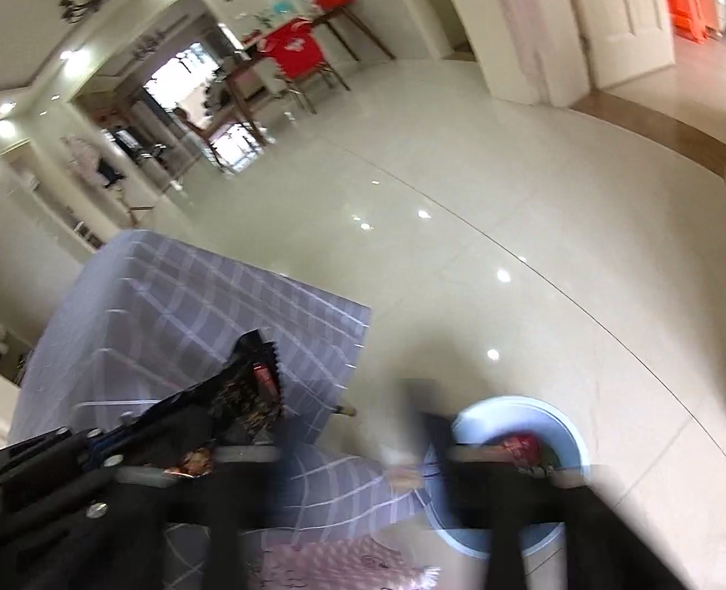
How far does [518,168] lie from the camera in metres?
1.086

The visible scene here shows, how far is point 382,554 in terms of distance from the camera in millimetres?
447

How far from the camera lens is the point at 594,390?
598mm

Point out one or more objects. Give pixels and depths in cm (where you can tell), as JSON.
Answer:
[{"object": "bin", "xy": [568, 427], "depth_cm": 38.0}, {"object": "small tan scrap", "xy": [401, 474]}, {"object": "pink patterned cloth", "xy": [340, 583], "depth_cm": 28.2}]

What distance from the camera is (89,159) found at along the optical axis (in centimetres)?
289.9

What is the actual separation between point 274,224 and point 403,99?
3.736 ft

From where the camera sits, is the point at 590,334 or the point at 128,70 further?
the point at 128,70

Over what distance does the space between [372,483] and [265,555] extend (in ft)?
0.490

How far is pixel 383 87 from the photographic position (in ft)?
7.214

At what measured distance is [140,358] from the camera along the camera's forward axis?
0.693ft

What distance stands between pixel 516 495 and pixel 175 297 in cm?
29.5

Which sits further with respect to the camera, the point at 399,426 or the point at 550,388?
the point at 399,426

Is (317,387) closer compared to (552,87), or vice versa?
(317,387)

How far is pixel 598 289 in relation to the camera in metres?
0.712

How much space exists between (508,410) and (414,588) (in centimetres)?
30.9

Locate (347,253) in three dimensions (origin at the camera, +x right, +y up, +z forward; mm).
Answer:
(-58, 153, 1250)

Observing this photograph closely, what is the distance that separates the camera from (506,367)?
2.416 feet

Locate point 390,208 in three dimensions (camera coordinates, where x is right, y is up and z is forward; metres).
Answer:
(0.105, 0.330, 1.284)
